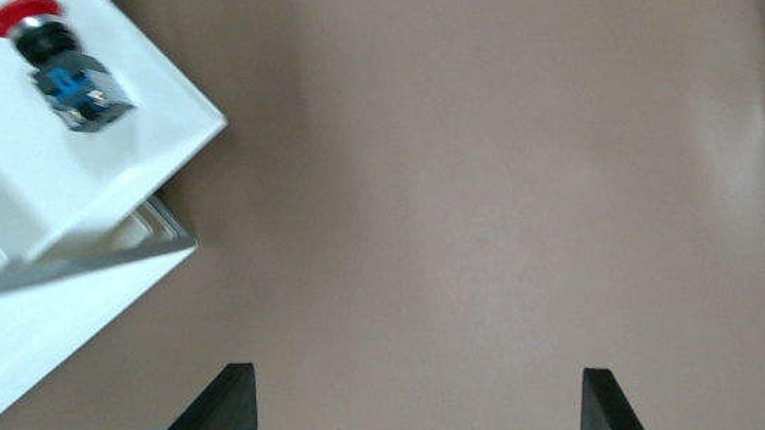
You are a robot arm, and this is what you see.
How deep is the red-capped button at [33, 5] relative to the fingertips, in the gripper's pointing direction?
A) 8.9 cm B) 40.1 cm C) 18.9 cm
C
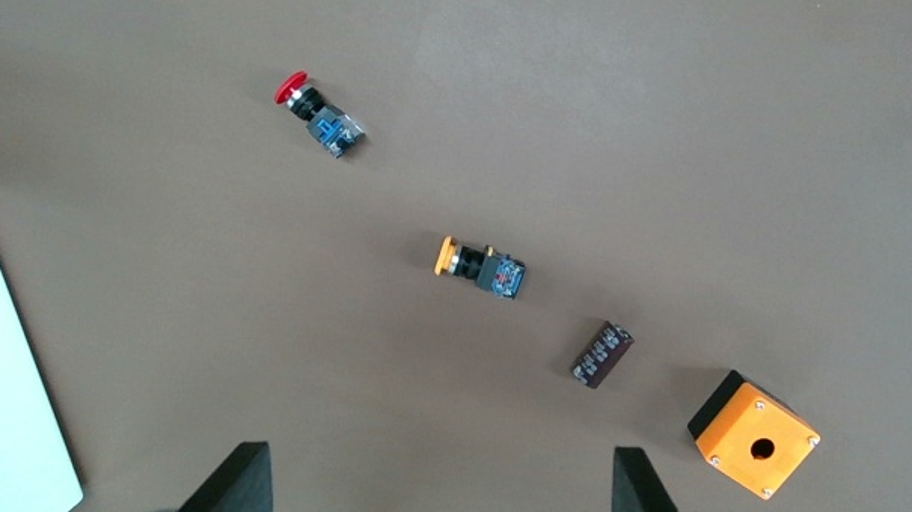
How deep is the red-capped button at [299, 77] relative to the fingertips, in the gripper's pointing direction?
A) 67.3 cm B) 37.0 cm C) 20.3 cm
B
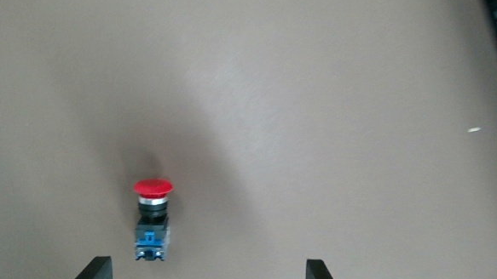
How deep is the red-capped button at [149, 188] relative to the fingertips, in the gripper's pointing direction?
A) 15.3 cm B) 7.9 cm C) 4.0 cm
A
